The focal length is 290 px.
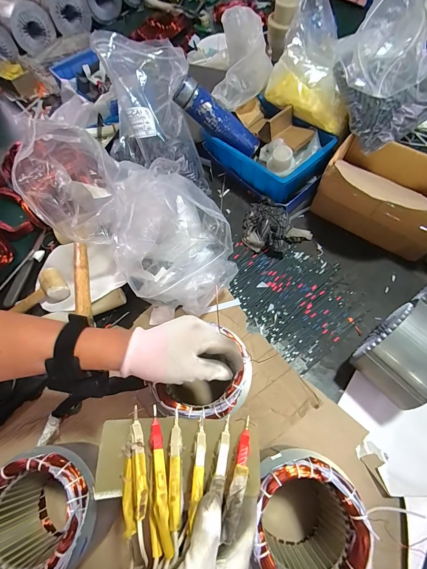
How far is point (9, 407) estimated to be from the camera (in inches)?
21.91

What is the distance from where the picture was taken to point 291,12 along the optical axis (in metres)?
0.921

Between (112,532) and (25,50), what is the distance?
4.938ft

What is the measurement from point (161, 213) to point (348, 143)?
470 millimetres

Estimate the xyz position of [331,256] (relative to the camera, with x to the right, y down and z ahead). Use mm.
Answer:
(279, -66, 686)

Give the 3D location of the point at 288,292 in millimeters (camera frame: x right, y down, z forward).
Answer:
(166, 17, 642)

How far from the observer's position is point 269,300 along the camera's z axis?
63.6 centimetres

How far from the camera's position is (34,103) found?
0.996 m

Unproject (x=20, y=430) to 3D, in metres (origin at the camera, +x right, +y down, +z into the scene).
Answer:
(-0.359, 0.271, 0.538)

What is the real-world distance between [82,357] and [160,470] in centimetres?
14.7

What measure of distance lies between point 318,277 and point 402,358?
25.9 centimetres

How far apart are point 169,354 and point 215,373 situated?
2.51 inches

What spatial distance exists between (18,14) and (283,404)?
1522 millimetres

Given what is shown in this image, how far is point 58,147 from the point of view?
1.934 ft

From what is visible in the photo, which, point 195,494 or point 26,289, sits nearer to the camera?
point 195,494

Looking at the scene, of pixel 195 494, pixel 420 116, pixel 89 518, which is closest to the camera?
pixel 195 494

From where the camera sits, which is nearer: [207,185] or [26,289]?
[26,289]

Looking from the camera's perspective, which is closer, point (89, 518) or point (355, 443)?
point (89, 518)

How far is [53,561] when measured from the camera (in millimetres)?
327

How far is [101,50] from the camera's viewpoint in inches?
26.50

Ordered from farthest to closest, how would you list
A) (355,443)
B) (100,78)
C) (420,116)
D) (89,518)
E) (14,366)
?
1. (100,78)
2. (420,116)
3. (355,443)
4. (89,518)
5. (14,366)

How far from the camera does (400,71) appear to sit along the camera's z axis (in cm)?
56.2

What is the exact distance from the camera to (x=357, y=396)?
21.47 inches
